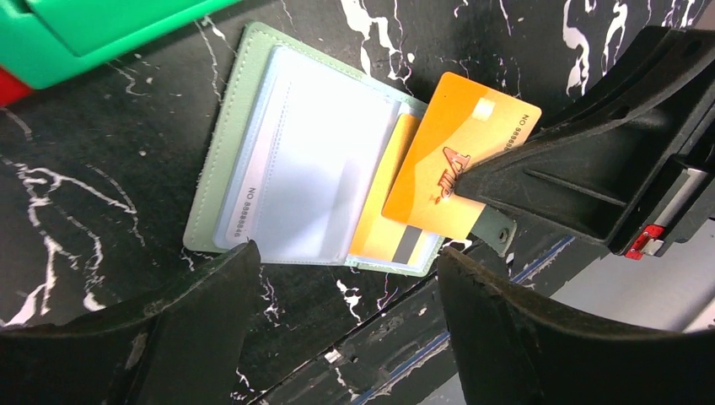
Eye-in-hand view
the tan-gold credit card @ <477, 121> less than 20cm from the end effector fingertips yes
